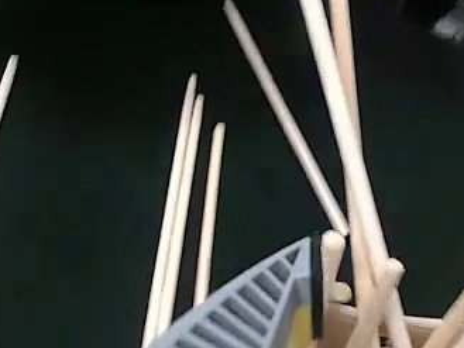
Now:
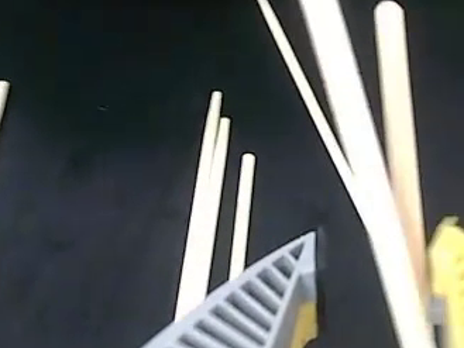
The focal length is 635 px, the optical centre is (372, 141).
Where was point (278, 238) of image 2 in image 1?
[243, 195]
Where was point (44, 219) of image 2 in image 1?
[44, 168]
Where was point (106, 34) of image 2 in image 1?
[100, 24]
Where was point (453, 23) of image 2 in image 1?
[396, 35]
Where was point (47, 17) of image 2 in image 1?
[49, 7]
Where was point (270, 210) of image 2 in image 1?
[236, 173]
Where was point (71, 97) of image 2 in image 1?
[69, 73]
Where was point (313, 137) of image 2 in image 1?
[275, 117]
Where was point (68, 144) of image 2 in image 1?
[65, 110]
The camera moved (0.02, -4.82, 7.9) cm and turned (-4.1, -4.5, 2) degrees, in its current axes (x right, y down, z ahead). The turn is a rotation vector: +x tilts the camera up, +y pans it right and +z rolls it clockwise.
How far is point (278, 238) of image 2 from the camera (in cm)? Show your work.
Match in image 1: (243, 195)
Lens distortion: small
With the camera's turn undone = (243, 195) rotated by (4.1, 4.5, -2) degrees = (296, 153)
Parallax in y = 153 - 238 = -85 px
Pixels from centre = 153 - 141 = 12 px
Depth = (focal length * move down - pixels from centre * move ahead) / parallax = (635 * (-4.82) - 12 * 7.9) / (-85) = (-3060.7 - 94.8) / (-85) = -3155.5 / (-85) = 37.1 cm
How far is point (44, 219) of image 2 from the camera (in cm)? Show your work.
Match in image 1: (44, 168)
Lens distortion: small
With the camera's turn undone = (44, 168) rotated by (4.1, 4.5, -2) degrees = (105, 133)
Parallax in y = 133 - 219 = -86 px
Pixels from centre = 133 - 141 = -8 px
Depth = (focal length * move down - pixels from centre * move ahead) / parallax = (635 * (-4.82) - (-8) * 7.9) / (-86) = (-3060.7 - (-63.2)) / (-86) = -2997.5 / (-86) = 34.9 cm
